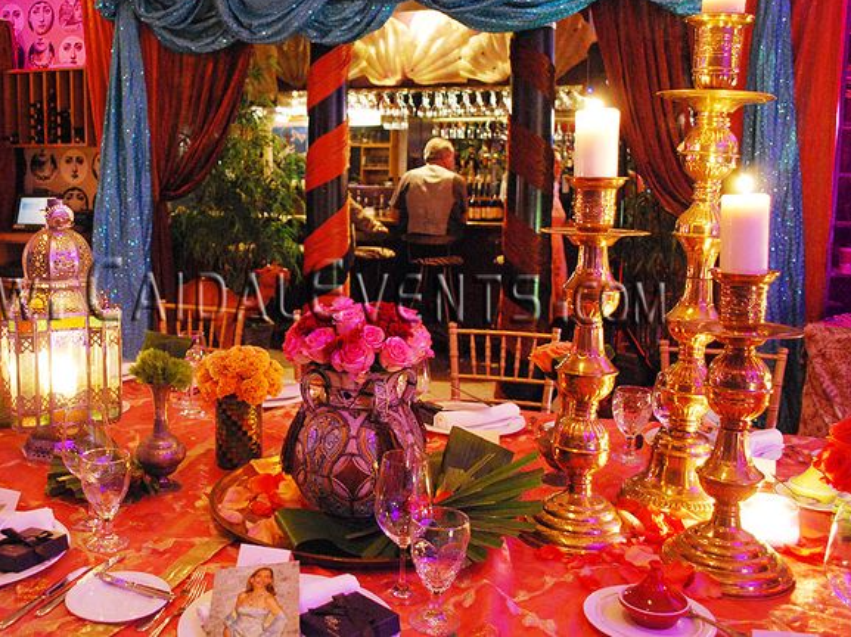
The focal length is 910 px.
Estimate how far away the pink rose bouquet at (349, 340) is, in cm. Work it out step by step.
Endpoints: (286, 331), (433, 353)
True size ≈ 26.5 cm
Apparent size = √((433 - 286)² + (353 - 331)²) = 149 px
Depth = focal length · true size / apparent size = 910 · 26.5 / 149 = 161.8 cm
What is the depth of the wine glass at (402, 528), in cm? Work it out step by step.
Endpoints: (403, 448), (403, 601)
True size ≈ 23.8 cm
Apparent size = 601 - 448 = 153 px
Depth = focal length · true size / apparent size = 910 · 23.8 / 153 = 141.6 cm
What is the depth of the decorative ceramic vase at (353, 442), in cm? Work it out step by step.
Endpoints: (352, 376), (352, 518)
True size ≈ 25.5 cm
Apparent size = 518 - 376 = 142 px
Depth = focal length · true size / apparent size = 910 · 25.5 / 142 = 163.4 cm
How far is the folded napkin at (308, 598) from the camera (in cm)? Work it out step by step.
Endpoints: (183, 616), (359, 581)
True size ≈ 26.7 cm
Apparent size = √((359 - 183)² + (616 - 581)²) = 179 px
Depth = focal length · true size / apparent size = 910 · 26.7 / 179 = 135.7 cm
